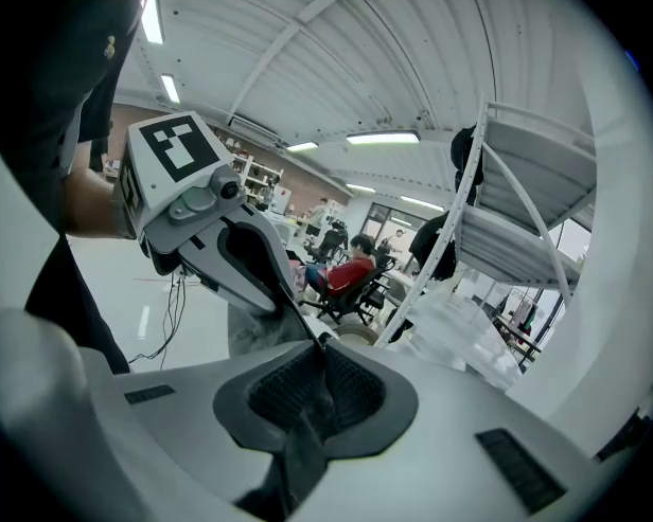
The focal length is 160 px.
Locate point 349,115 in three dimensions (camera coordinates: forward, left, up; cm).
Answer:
(186.9, -34.5, 218.8)

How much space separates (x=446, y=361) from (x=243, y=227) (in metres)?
1.466

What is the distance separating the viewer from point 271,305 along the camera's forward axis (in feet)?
0.459

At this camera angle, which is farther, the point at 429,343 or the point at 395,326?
the point at 429,343

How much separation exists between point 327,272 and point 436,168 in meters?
2.591

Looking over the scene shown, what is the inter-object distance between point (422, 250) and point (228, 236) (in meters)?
0.584

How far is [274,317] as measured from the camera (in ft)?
0.466

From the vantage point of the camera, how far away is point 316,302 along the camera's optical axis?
174.6 cm

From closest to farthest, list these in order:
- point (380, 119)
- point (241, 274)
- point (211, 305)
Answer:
1. point (241, 274)
2. point (211, 305)
3. point (380, 119)

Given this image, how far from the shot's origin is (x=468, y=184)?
0.371m

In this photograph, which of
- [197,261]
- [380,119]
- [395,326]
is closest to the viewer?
[197,261]

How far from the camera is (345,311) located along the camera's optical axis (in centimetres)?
157.9

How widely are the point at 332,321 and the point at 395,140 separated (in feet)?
7.619

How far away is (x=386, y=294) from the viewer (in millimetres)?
2073

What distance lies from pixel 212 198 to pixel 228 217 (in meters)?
0.024

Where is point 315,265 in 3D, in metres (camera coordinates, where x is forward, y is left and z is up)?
(1.628, 0.115, -0.044)

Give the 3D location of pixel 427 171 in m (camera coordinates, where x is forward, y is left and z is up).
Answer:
(2.351, -1.837, 1.627)

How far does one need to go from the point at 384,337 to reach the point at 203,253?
2.079 ft

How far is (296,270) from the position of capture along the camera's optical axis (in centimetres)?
129.0

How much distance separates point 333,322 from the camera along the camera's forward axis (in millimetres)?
1763

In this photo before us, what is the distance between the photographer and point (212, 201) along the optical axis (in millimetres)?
122

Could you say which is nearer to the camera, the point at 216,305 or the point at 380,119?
the point at 216,305

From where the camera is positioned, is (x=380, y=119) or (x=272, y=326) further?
(x=380, y=119)
